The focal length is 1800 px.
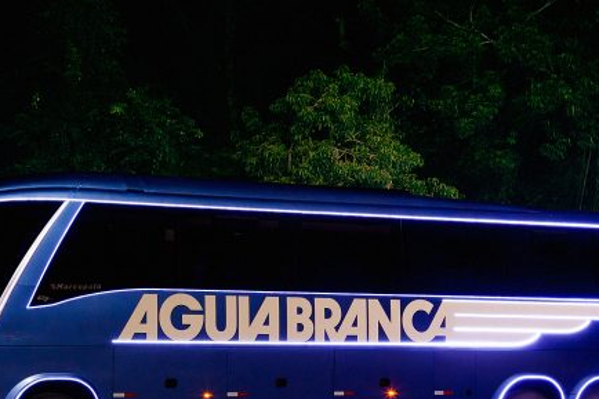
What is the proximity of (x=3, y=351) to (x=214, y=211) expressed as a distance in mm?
3105

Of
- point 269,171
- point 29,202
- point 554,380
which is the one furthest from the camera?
point 269,171

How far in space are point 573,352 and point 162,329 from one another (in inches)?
238

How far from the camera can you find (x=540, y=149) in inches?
1487

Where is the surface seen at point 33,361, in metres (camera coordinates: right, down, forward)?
(-2.95, 1.79, 19.90)

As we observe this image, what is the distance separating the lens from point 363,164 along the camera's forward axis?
108 feet

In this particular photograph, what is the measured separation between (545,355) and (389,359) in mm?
2416

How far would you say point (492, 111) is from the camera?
117 ft

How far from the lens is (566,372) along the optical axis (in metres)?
23.6

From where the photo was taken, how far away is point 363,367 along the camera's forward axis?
22.1 m

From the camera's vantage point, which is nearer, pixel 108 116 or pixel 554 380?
pixel 554 380

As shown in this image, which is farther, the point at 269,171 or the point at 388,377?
the point at 269,171

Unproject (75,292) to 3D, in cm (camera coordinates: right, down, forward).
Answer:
(-252, 104, 2014)

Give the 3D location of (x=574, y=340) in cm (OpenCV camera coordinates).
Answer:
(363, 186, 2372)

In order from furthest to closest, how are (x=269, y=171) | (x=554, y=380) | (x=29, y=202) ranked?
(x=269, y=171)
(x=554, y=380)
(x=29, y=202)

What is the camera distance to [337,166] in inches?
1289

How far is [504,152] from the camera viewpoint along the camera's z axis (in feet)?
121

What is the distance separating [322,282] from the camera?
21.9 metres

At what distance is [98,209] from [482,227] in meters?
5.50

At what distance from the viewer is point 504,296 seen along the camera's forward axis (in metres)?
23.2

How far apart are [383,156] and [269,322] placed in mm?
11865

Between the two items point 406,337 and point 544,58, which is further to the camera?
point 544,58

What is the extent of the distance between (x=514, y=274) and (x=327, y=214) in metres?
2.88
